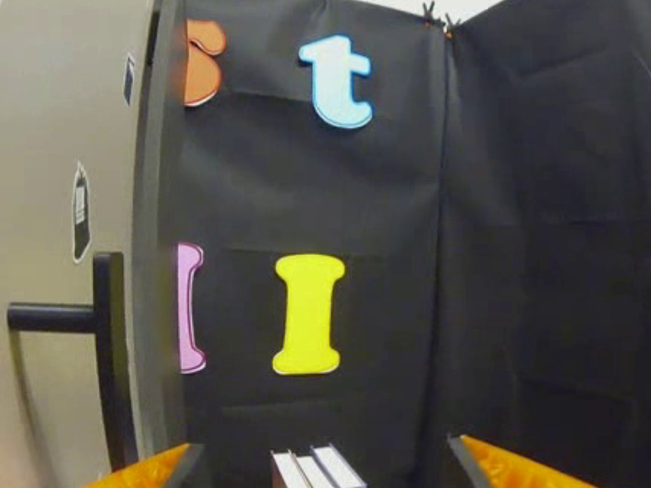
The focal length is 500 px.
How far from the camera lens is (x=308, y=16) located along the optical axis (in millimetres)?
1149

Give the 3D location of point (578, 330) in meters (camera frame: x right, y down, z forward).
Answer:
(0.465, 0.183, 0.805)

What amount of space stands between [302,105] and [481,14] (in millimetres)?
581

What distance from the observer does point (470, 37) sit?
1186 mm

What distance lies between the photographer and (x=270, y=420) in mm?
1054

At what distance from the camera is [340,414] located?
1113 millimetres

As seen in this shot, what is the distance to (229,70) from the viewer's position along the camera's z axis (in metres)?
1.046

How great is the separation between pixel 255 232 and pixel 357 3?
0.778 meters

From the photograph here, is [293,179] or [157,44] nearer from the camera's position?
[157,44]

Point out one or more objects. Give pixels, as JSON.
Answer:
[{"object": "door", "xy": [28, 171]}]

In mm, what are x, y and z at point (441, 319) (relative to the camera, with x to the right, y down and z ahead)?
(285, 212, 1169)

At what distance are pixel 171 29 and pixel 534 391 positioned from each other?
929 mm

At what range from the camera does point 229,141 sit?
1048 mm

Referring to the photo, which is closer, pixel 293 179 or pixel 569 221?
pixel 569 221

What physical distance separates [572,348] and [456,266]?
1.319 feet

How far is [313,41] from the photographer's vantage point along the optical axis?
1.143m

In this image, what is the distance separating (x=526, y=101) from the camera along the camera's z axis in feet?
3.211

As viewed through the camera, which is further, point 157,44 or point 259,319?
point 259,319
